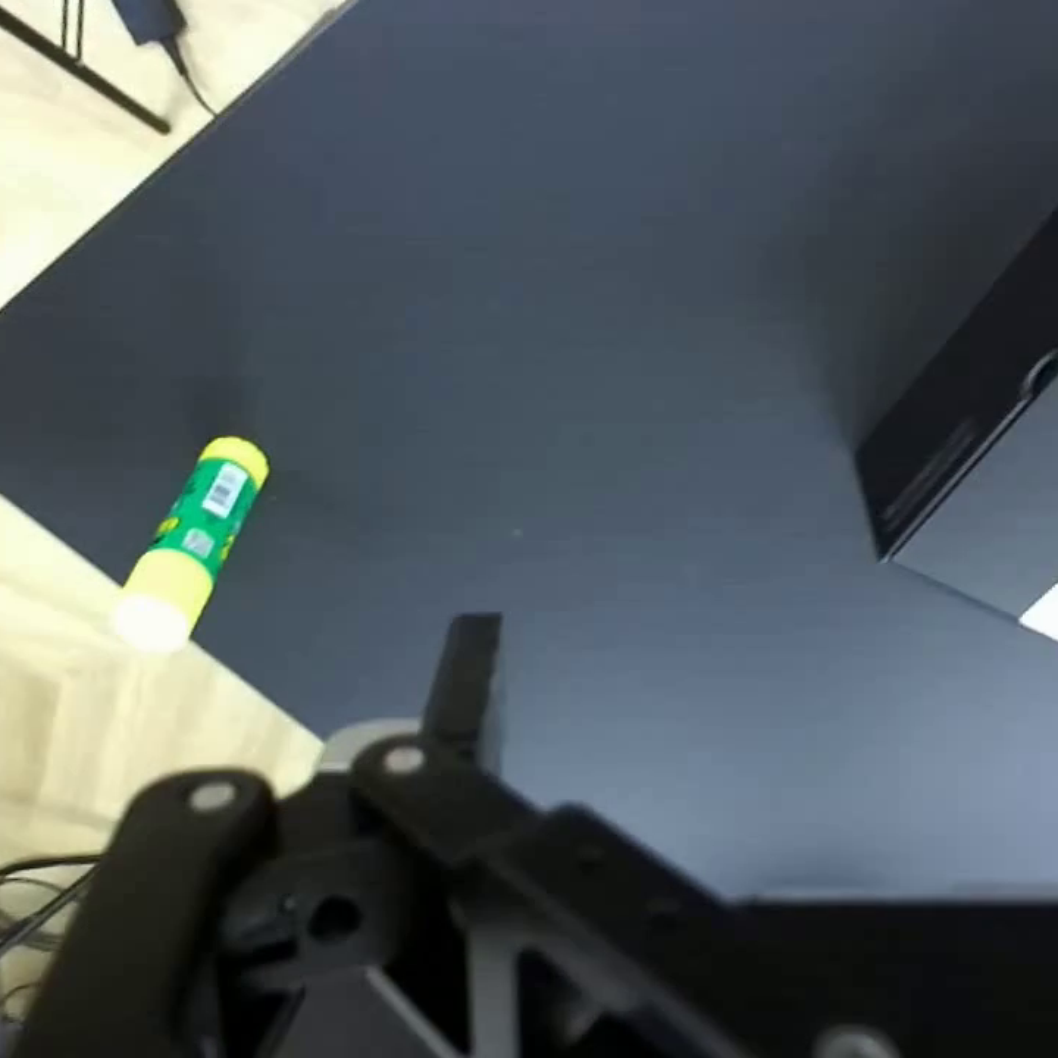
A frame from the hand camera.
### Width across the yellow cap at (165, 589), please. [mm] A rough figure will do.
My estimate is 31mm.

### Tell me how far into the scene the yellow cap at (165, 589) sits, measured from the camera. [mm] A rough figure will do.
425mm.

